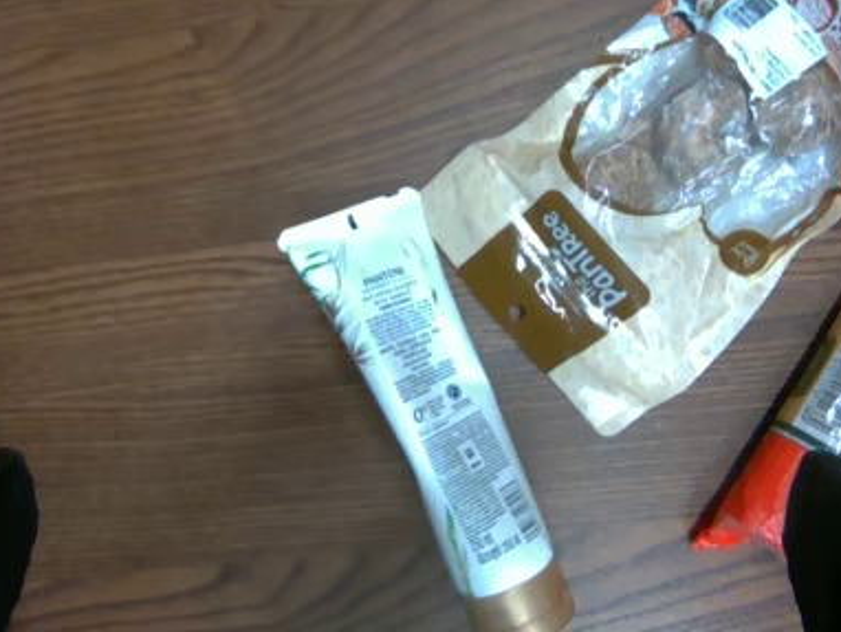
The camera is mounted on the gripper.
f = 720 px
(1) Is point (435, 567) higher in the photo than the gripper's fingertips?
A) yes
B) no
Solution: B
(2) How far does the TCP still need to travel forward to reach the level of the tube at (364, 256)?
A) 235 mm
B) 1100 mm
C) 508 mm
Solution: A
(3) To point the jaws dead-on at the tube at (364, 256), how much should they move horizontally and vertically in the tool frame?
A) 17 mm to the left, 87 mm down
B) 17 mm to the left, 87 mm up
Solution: A
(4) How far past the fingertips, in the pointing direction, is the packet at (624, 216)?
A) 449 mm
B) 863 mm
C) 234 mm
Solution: C
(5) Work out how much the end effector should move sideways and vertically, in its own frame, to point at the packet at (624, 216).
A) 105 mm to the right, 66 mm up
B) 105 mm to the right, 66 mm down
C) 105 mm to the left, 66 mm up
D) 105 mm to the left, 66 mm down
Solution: B
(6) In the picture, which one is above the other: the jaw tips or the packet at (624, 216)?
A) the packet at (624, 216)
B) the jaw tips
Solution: A
